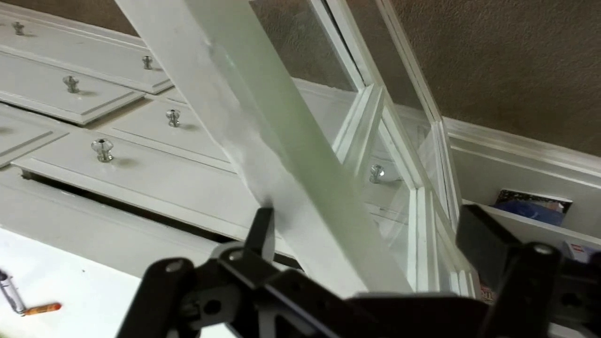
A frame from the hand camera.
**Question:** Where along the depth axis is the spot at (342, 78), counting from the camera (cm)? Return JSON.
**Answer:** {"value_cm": 35.7}

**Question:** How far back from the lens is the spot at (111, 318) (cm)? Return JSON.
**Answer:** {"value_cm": 45.5}

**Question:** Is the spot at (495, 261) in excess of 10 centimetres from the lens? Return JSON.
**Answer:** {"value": true}

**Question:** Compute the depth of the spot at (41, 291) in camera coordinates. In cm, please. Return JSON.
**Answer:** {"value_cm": 48.5}

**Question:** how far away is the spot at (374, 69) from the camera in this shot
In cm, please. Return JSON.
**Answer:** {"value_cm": 35.9}

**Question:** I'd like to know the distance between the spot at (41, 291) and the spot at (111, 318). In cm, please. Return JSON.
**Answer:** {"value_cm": 12.2}

